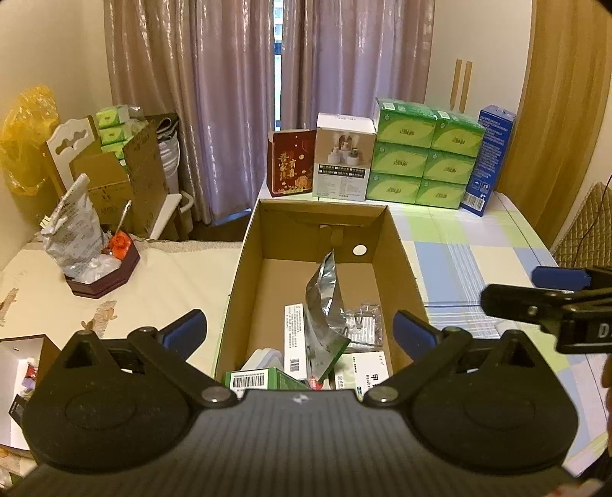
### Farther one, the silver foil pouch near (x=323, y=301) or pixel (x=346, y=90)? Answer in a sentence.
Pixel (x=346, y=90) is deeper.

### How far does the long white carton near (x=295, y=337) lie from the point of view of this shot? Tell me briefly.
Depth: 351 millimeters.

### What's the distance from my viewpoint to the blue box near (x=488, y=161)? Tell me briefly.
585 millimeters from the camera.

### Pick the nearer of the white medicine box near (x=363, y=373) and the red box near (x=292, y=164). Answer in a sentence.
It looks like the white medicine box is nearer.

### How much depth separates the green carton near (x=264, y=378) from pixel (x=254, y=325)? Tell me briefly.
by 184 millimeters

